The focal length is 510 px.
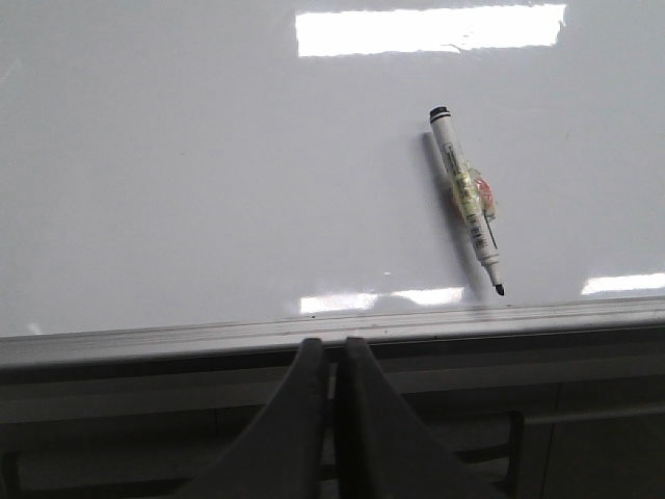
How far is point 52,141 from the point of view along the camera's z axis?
352mm

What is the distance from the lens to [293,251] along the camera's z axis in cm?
34.9

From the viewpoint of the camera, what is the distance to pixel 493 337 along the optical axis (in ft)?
1.141

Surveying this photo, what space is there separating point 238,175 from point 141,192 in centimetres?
6.5

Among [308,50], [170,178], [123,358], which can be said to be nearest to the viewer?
[123,358]

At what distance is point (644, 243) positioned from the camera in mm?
376

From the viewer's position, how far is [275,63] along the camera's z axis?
1.274 ft

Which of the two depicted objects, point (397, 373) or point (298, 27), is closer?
point (397, 373)

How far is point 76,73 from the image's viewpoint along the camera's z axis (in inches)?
14.49

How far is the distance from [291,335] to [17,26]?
0.297 metres

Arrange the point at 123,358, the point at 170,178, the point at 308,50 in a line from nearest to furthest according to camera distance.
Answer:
the point at 123,358 → the point at 170,178 → the point at 308,50

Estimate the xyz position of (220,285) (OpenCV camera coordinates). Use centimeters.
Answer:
(-7.4, 3.7, 33.7)

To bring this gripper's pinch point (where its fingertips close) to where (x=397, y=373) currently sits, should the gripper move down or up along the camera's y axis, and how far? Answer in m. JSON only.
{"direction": "down", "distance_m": 0.068}

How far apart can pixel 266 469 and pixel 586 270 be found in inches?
14.00

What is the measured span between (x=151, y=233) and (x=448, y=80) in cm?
24.8

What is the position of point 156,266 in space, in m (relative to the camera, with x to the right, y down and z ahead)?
(-0.115, 0.025, 0.336)

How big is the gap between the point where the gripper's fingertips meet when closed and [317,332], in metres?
0.222

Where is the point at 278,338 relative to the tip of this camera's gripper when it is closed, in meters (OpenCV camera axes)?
(-0.034, 0.037, 0.213)

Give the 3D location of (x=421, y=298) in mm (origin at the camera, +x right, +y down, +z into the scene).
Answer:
(61, 48, 352)

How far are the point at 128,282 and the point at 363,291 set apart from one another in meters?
0.153

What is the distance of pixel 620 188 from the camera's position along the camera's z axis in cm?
38.3

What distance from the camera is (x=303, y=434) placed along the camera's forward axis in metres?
0.075

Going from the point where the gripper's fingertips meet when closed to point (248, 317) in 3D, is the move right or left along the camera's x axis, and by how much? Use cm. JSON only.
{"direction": "left", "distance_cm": 5.5}

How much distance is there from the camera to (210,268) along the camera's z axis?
13.36 inches

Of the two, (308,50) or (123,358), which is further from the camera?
(308,50)

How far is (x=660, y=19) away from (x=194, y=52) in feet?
1.261
